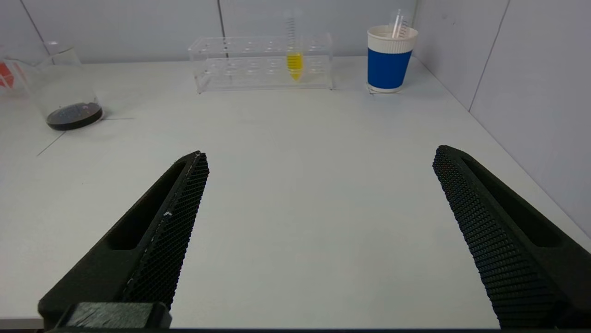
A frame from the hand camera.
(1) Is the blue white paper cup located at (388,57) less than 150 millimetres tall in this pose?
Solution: yes
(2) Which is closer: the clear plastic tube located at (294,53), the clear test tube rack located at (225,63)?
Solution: the clear plastic tube
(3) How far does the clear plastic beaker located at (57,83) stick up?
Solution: approximately 98 millimetres
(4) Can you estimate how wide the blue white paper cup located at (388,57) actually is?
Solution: approximately 63 millimetres
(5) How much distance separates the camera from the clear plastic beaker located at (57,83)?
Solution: approximately 395 millimetres
